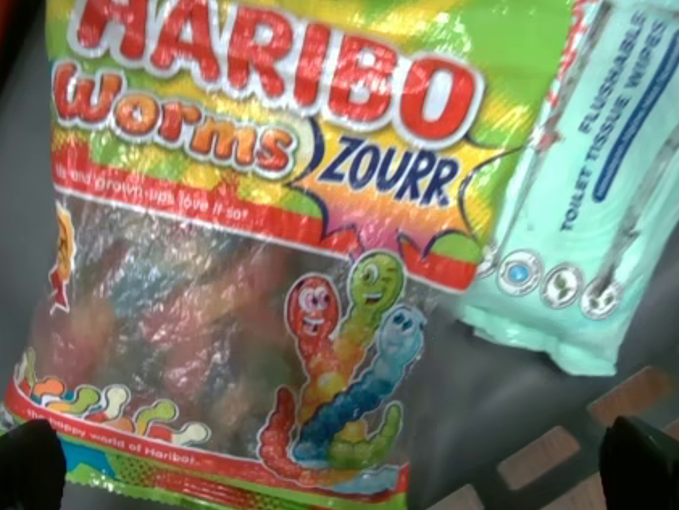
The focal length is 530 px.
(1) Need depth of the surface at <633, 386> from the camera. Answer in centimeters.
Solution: It's roughly 17.3 centimeters from the lens.
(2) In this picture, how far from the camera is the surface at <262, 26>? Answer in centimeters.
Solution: It's 13.7 centimeters away.
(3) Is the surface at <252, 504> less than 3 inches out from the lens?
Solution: no
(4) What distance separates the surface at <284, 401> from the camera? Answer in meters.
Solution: It's 0.149 meters away.
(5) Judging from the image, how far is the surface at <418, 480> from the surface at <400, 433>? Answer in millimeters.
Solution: I get 40 millimeters.
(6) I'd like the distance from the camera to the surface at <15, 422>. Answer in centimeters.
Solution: I'd say 15.9 centimeters.
